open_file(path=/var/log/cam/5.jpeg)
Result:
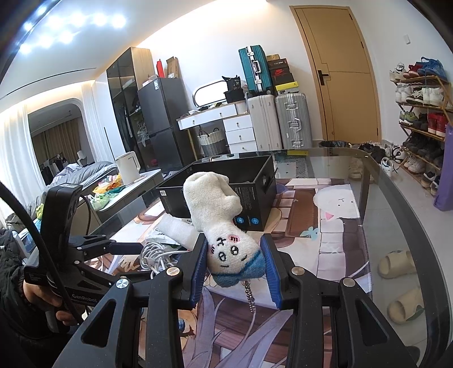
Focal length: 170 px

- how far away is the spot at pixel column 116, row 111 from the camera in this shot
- Looks like 2329 mm.
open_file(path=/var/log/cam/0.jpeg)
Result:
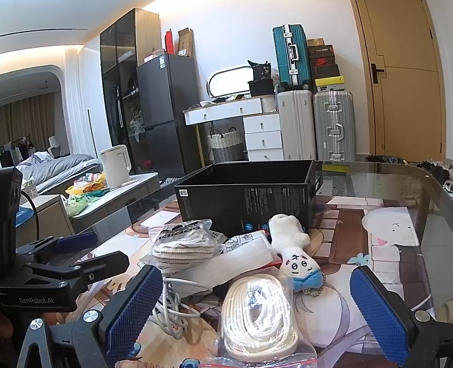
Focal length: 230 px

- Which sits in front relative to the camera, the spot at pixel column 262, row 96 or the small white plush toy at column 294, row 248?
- The small white plush toy at column 294, row 248 is closest.
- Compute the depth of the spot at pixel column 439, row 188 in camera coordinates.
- That's 320 mm.
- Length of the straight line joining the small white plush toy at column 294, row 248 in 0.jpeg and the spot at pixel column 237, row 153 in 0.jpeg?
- ~2154 mm
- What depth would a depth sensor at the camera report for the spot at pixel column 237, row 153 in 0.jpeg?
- I'd estimate 2319 mm.
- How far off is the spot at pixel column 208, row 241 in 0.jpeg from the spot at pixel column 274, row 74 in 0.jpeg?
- Approximately 2168 mm.
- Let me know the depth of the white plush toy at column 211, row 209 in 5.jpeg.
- The camera is 120 mm from the white plush toy at column 211, row 209 in 5.jpeg.
